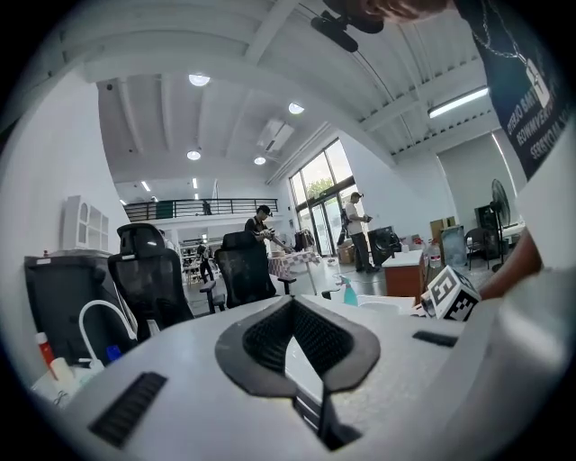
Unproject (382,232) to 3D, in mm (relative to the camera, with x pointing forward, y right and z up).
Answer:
(2926, 2261, -69)

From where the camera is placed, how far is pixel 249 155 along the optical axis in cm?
618.8

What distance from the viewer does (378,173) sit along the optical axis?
3400 millimetres

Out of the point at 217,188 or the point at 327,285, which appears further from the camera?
the point at 217,188

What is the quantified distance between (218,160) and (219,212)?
263.0 centimetres

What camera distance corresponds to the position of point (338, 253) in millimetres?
4181

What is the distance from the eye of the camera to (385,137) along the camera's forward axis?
2.206m

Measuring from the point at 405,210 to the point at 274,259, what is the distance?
358.1cm

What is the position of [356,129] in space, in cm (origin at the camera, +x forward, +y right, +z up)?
(164.8, 102.5, 151.9)

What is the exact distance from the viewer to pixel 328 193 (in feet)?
17.163

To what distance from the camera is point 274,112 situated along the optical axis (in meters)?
3.979

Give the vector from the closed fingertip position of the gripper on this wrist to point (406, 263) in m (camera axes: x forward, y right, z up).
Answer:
(1.060, 1.250, -0.305)

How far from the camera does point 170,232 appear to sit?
4460mm

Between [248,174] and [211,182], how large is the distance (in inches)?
77.64

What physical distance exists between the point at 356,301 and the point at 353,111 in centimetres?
242.3

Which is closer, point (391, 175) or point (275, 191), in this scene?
point (391, 175)

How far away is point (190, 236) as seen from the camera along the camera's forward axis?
527.5cm

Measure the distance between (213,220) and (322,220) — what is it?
4.700 m

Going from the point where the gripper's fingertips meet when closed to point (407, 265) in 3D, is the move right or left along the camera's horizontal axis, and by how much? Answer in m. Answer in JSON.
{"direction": "right", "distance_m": 1.247}

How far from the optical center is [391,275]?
130.0 centimetres

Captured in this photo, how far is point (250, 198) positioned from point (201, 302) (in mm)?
5304

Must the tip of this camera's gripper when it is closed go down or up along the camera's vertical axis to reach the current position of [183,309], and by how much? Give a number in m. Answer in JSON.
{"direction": "down", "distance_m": 0.391}

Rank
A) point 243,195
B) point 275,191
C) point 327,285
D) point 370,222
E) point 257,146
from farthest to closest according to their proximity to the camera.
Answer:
1. point 275,191
2. point 243,195
3. point 257,146
4. point 370,222
5. point 327,285

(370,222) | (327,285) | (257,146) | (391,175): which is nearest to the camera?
(327,285)

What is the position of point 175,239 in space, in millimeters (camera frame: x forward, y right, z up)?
(4550, -4523, -404)

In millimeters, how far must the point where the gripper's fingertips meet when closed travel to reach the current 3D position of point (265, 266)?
1311

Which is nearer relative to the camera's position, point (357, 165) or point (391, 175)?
point (391, 175)
